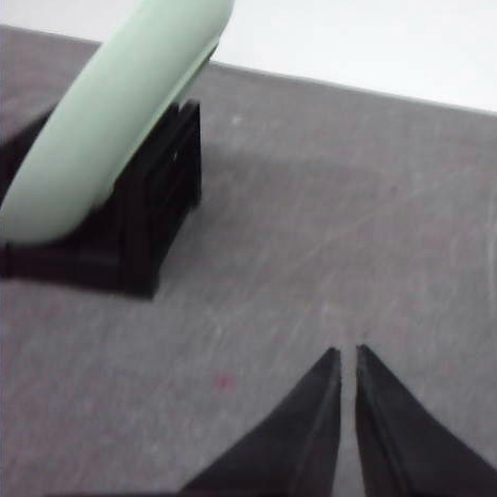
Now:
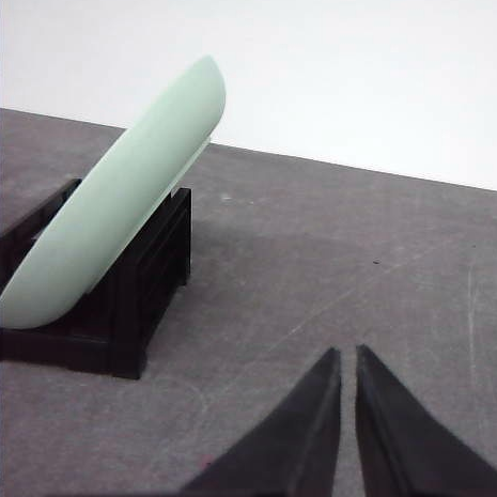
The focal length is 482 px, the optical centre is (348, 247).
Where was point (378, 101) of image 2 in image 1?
[399, 15]
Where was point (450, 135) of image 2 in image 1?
[476, 54]
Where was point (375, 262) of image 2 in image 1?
[393, 188]
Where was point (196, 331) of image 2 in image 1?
[208, 254]
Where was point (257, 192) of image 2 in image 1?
[269, 115]
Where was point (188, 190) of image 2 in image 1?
[195, 106]
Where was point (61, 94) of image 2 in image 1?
[62, 8]
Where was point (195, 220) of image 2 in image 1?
[205, 142]
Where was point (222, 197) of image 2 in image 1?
[233, 119]
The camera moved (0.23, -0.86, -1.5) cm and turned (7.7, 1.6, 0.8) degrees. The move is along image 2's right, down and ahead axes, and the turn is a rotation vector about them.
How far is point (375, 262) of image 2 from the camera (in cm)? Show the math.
Match in image 1: (393, 188)
Lens distortion: small
With the camera's turn undone = (393, 188) rotated by (-7.7, -1.6, -0.8) degrees = (379, 253)
Parallax in y = 253 - 262 = -9 px, too small to triangulate
Estimated depth ≈ 47.3 cm
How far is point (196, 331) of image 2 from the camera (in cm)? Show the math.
Match in image 1: (208, 254)
Lens distortion: small
With the camera's turn undone = (208, 254) rotated by (-7.7, -1.6, -0.8) degrees = (192, 322)
Parallax in y = 322 - 331 = -9 px, too small to triangulate
Estimated depth ≈ 33.7 cm
